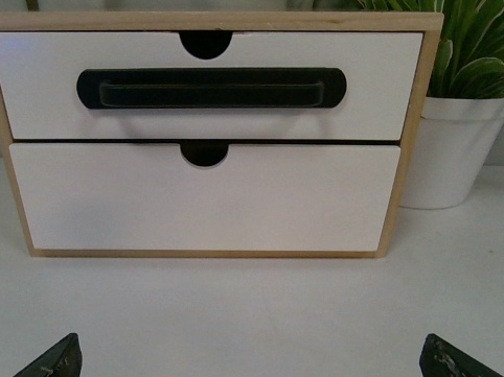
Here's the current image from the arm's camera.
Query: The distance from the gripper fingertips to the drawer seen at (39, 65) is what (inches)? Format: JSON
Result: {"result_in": 11.9}
